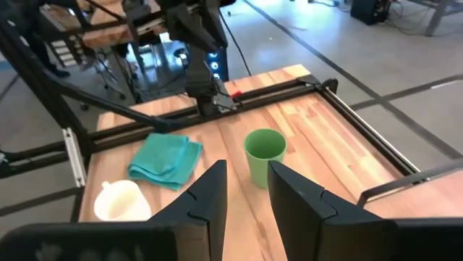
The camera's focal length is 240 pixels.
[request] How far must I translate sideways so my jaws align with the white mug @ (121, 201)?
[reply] 232mm left
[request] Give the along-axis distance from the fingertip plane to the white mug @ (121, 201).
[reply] approximately 296mm
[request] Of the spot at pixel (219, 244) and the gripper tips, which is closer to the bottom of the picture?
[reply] the spot at pixel (219, 244)
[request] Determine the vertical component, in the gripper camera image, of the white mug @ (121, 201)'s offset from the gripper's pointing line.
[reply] 246mm down
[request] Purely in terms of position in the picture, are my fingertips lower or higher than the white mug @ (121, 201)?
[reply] higher
